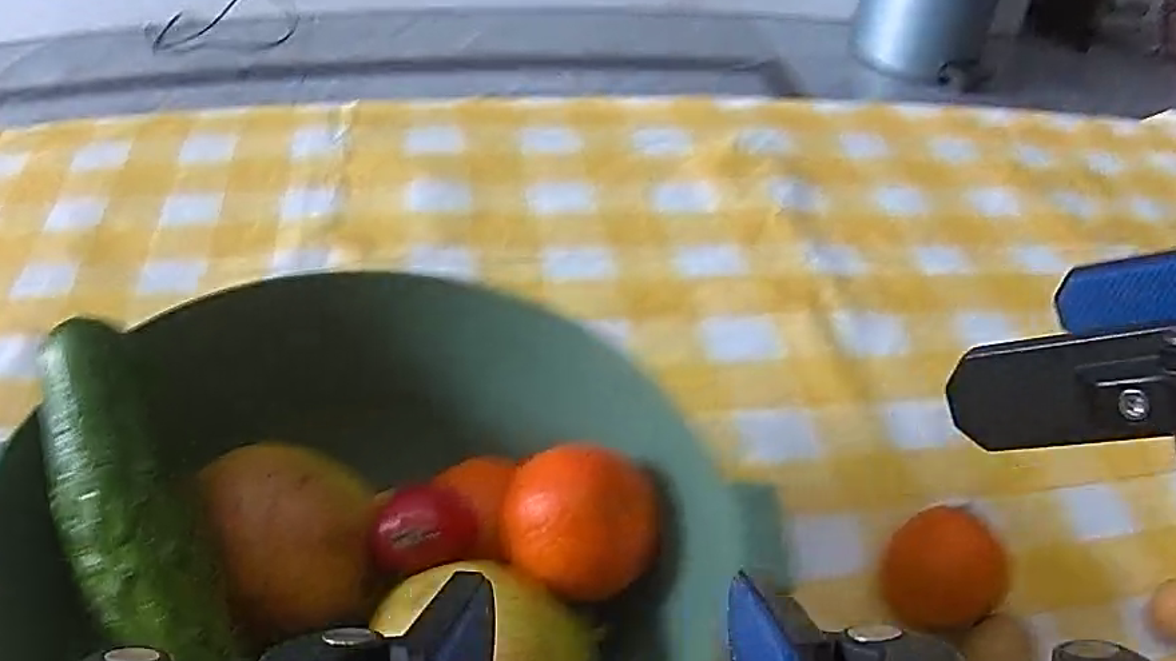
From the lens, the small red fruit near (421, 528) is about 0.260 metres away.
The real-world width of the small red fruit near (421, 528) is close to 0.029 metres.
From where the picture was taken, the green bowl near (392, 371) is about 0.316 metres away.
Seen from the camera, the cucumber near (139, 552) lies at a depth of 0.223 metres.
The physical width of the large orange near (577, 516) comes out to 0.042 metres.
